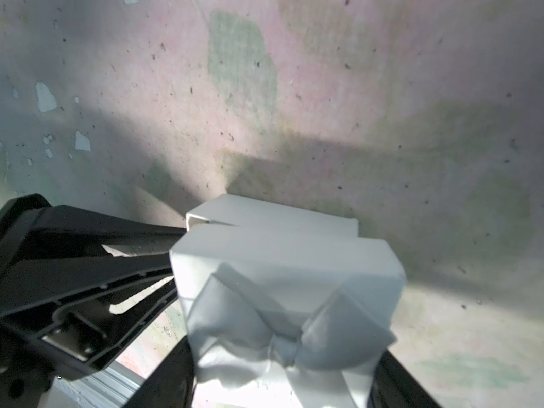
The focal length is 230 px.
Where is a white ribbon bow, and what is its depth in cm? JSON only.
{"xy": [328, 342], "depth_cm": 6.6}
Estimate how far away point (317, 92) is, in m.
0.096
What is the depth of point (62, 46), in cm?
13.3
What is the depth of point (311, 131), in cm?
10.2
